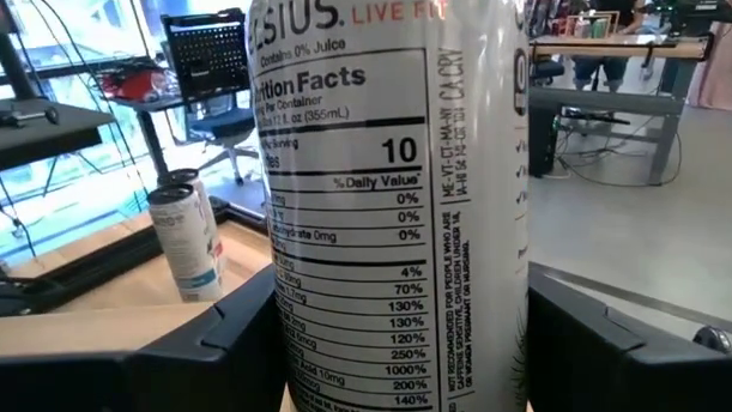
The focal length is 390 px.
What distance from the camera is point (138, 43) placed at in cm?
316.9

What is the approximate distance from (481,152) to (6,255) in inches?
118.63

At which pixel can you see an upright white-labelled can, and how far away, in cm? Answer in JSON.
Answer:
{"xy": [391, 206], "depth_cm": 6.4}

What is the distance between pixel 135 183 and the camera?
3.03 m

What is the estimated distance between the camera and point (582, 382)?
68mm

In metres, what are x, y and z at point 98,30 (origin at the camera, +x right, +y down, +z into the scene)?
(-2.056, -1.351, 2.977)

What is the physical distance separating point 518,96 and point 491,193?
1.9cm

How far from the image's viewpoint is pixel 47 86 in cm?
280.1

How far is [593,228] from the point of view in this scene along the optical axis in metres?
2.20

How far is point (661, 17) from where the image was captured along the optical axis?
2.47 meters

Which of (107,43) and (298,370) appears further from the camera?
(107,43)

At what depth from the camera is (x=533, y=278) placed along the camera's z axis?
9.0 cm

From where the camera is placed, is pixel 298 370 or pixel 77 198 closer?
pixel 298 370

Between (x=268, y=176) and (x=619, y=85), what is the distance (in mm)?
3982

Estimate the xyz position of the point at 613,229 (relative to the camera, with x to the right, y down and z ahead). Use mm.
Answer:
(1409, 132, 2178)

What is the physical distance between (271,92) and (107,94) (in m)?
2.84

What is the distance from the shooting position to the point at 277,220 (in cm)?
7.5

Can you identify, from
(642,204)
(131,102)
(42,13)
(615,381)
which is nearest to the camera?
(615,381)
